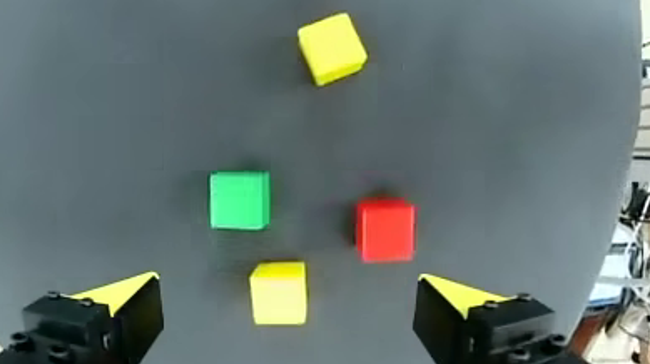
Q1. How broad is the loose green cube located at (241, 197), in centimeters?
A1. 3.4

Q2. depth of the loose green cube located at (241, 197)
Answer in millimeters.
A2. 191

